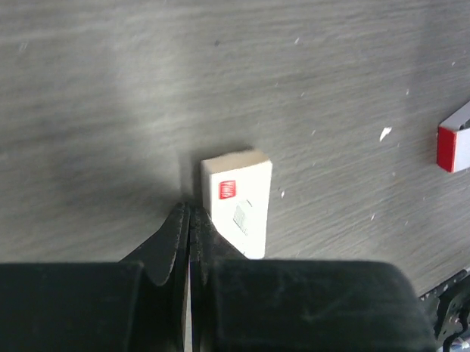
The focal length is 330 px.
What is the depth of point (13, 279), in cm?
3.3
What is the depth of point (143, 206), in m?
0.142
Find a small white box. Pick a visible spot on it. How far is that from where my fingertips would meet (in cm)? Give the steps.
Where the fingertips would meet: pixel (187, 212), depth ≈ 14.9 cm
Small white box: pixel (237, 172), depth ≈ 14.0 cm
Forward = object depth - fingertip depth = 14.0 - 14.9 = -0.9 cm
Right of the fingertips ≈ 2.1 cm
Down from the fingertips ≈ -1.8 cm
Distance = √(forward² + right² + down²) = √((-0.9)² + 2.1² + (-1.8)²) = 2.9 cm
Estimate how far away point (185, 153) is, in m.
0.142
